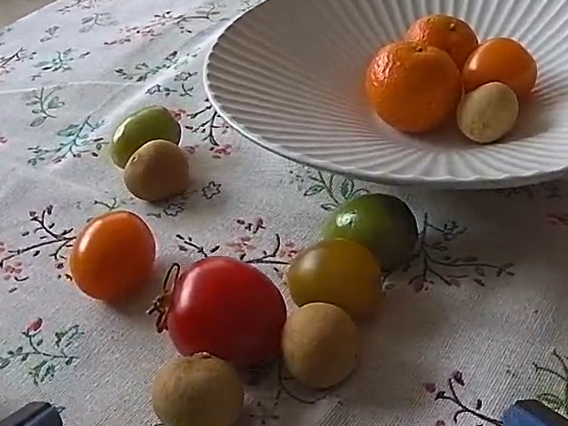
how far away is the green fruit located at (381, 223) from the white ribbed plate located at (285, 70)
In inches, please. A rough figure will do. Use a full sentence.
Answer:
The white ribbed plate located at (285, 70) and the green fruit located at (381, 223) sit about 4 inches from each other.
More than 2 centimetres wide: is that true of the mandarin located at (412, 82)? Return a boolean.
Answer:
true
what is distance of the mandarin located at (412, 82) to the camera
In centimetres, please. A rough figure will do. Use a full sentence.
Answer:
The distance between the lens and the mandarin located at (412, 82) is 28 centimetres.
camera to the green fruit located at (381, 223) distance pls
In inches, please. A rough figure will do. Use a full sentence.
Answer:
The depth of the green fruit located at (381, 223) is 9 inches.
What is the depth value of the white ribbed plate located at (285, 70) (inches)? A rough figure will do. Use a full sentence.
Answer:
The z-distance from the camera to the white ribbed plate located at (285, 70) is 12 inches.
